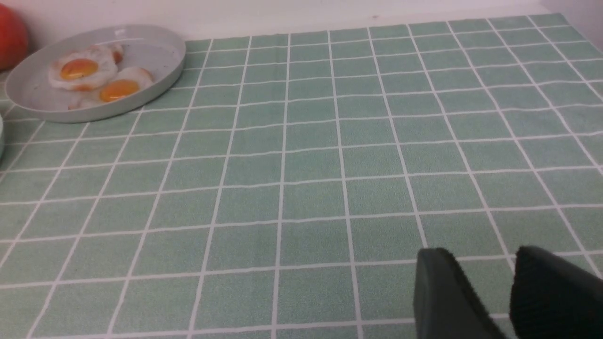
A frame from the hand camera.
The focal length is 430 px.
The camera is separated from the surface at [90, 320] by 26.1 cm.
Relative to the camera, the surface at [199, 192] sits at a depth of 33.7 cm.
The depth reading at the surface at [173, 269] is 28.4 cm.
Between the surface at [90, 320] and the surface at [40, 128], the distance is 25.1 cm.
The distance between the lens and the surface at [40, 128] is 42.5 cm.
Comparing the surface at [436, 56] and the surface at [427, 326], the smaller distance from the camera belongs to the surface at [427, 326].
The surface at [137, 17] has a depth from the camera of 53.9 cm.
